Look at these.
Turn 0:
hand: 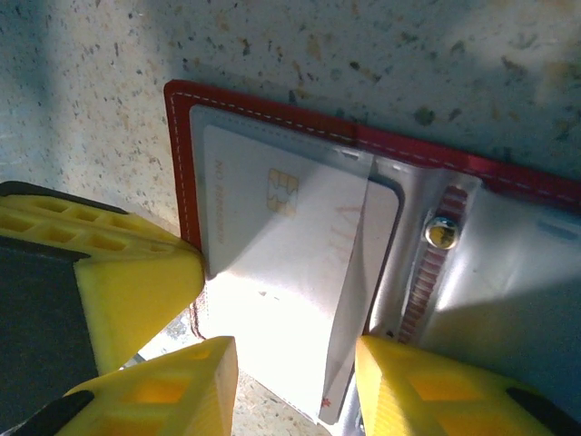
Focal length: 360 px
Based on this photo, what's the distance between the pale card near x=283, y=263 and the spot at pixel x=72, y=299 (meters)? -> 0.053 m
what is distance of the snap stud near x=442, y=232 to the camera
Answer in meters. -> 0.068 m
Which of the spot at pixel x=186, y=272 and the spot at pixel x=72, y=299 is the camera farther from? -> The spot at pixel x=186, y=272
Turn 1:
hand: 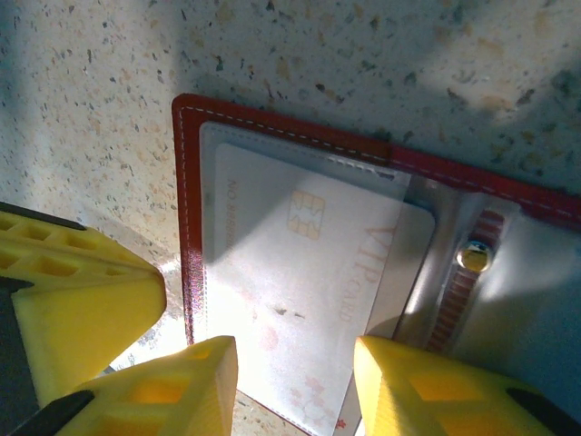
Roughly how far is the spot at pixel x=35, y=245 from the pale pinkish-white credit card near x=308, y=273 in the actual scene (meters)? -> 0.077 m
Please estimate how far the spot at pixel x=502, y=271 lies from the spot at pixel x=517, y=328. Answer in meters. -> 0.013 m
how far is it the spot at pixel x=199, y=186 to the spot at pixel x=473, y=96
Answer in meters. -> 0.072 m
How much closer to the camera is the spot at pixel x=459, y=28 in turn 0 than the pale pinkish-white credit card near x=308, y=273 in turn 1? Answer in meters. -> 0.033 m
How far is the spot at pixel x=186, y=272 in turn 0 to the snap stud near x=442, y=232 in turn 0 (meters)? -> 0.078 m
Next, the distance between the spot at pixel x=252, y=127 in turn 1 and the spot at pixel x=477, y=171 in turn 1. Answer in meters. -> 0.050 m
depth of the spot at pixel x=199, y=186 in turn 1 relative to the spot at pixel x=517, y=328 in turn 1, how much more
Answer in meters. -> 0.034 m
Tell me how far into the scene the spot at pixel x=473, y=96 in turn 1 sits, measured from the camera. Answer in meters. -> 0.062 m
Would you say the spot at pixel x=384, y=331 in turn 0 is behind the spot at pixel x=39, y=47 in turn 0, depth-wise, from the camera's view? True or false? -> False
